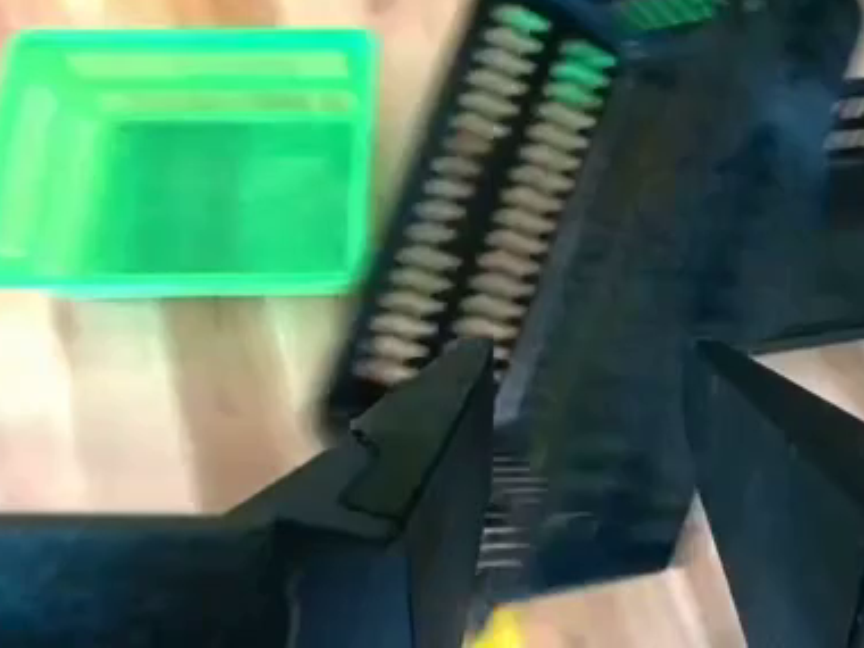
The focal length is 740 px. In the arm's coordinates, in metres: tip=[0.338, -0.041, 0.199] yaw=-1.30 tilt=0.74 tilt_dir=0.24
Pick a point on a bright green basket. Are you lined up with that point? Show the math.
Bright green basket: at (173, 162)
Where the gripper would land, going straight down: (548, 484)
Gap right in the picture: about -0.180 m
Gap up in the picture: about 0.148 m
Picture right, in the arm's axes = (cos(yaw), sin(yaw)) = (cos(-1.30), sin(-1.30)) = (0.267, -0.964)
Picture up, in the arm's axes = (-sin(yaw), cos(yaw)) = (0.964, 0.267)
Move = gap right * picture right + gap up * picture up = -0.180 * (0.267, -0.964) + 0.148 * (0.964, 0.267) = (0.095, 0.213) m
Target = tip + move = (0.338, -0.041) + (0.095, 0.213) = (0.433, 0.172) m
Length of the move = sqrt(0.095^2 + 0.213^2) = 0.233 m
Lined up (within 0.02 m)? 0.233 >= 0.02, so no
